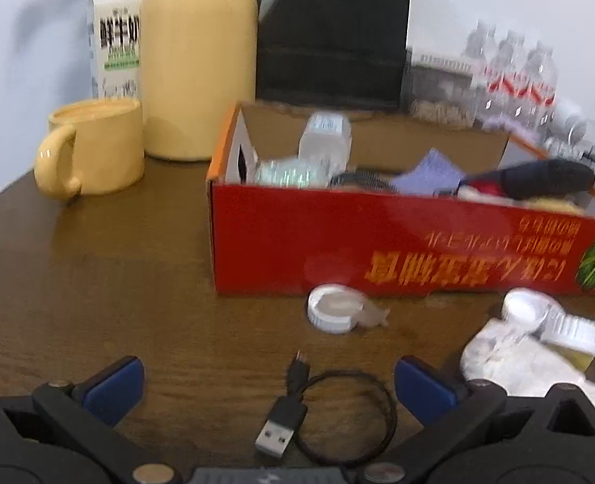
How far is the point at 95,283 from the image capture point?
0.224m

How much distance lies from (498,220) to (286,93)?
0.399 metres

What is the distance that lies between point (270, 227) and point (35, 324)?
0.146 metres

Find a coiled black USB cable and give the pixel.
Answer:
(325,416)

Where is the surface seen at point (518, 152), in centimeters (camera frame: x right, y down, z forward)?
(25.9, -10.6, 40.0)

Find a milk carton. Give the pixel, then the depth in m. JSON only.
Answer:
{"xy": [116, 46], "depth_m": 0.434}

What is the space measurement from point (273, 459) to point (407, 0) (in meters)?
0.543

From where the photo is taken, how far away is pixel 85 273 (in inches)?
9.13

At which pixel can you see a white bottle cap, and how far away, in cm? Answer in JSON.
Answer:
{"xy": [333, 308], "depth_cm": 21.0}

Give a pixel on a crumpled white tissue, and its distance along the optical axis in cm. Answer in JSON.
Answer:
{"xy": [515, 363], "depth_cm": 15.9}

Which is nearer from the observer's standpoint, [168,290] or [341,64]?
[168,290]

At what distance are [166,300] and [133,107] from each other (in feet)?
0.697

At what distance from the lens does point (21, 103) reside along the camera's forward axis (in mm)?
622

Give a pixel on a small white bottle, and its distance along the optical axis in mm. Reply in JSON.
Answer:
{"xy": [553, 321], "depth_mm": 187}

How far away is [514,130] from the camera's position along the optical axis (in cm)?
45.1

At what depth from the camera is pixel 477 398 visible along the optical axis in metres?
0.085

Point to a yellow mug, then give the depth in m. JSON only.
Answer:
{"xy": [94, 152], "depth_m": 0.317}

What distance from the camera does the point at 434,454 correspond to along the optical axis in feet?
0.210

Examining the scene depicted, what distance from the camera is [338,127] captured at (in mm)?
335

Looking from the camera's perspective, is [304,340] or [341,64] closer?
[304,340]

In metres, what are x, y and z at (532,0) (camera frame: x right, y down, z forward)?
(0.434, -0.441, 0.522)

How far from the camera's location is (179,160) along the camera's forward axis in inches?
16.49

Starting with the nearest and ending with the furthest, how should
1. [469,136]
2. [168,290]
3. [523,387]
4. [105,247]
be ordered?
[523,387] < [168,290] < [105,247] < [469,136]
